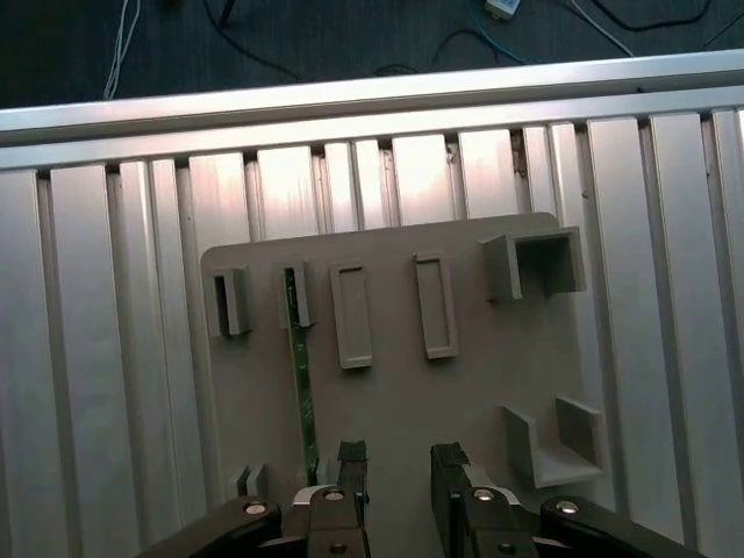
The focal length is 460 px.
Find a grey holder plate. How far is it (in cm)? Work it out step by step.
Location: (443, 331)
Endpoints: (218, 412), (579, 374)
Size in pixels = sqrt((579 - 218)^2 + (412 - 374)^2) = 363 px
Physical size: about 20.8 cm
Distance from the camera = focal length * physical size / size in pixels = 460 * 20.8 / 363 = 26.4 cm
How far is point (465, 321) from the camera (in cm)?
26.2
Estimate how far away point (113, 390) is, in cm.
26.1
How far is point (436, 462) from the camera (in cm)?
14.3
